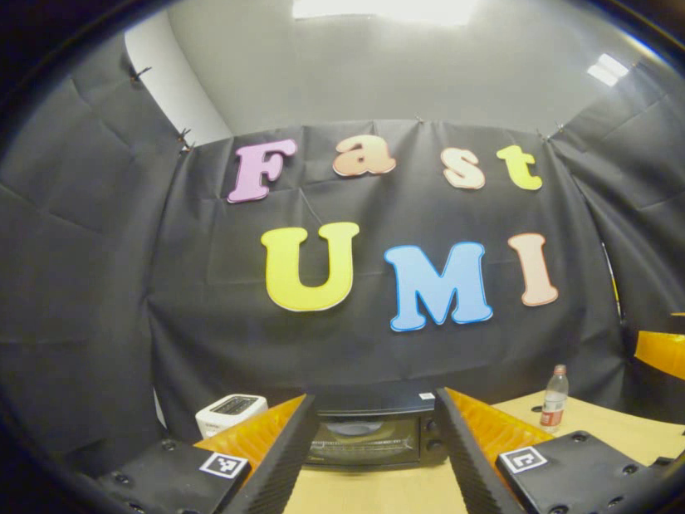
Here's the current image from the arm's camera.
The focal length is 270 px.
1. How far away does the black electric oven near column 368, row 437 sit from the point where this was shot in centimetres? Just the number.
43.5
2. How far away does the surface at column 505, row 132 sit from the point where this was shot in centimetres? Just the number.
115.5
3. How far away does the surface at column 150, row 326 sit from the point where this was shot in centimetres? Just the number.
81.0
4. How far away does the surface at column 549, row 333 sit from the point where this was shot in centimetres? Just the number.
73.4
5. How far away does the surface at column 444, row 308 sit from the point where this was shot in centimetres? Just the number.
82.3
